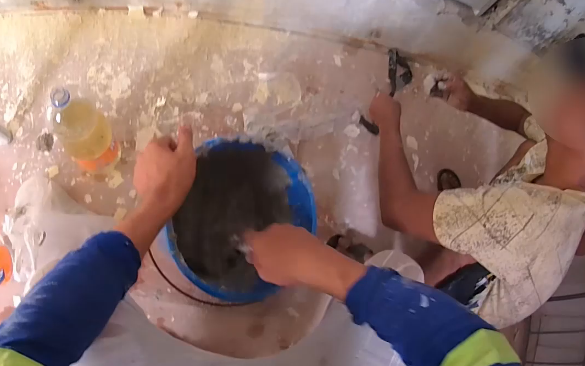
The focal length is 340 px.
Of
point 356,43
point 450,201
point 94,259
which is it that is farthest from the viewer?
point 356,43

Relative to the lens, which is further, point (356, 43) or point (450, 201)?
point (356, 43)

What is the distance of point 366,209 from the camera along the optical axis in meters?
0.92

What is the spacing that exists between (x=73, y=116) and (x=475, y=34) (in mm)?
1185

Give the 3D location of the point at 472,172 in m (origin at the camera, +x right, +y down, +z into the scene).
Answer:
(0.670, -0.026, 1.111)

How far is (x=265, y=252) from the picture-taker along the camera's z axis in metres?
0.47

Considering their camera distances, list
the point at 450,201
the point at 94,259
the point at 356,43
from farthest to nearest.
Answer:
the point at 356,43 > the point at 450,201 > the point at 94,259

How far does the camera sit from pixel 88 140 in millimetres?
494

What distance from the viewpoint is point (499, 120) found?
2.330 feet

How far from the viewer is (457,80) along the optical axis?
0.72m

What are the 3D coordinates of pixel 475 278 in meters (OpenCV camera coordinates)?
(0.346, 0.170, 0.534)

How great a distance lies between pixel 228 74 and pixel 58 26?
0.54m

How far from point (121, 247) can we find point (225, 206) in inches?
14.16

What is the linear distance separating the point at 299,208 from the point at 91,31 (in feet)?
2.48

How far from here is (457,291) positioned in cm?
56.1

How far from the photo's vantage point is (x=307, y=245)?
0.43m

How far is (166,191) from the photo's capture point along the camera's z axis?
0.39 m

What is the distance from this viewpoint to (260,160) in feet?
2.18

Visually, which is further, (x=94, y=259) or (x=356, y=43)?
(x=356, y=43)

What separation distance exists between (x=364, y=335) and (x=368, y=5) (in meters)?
0.84

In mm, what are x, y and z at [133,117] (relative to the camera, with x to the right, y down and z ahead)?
(-392, -165, 766)

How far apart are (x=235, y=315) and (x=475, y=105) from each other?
75.0 centimetres
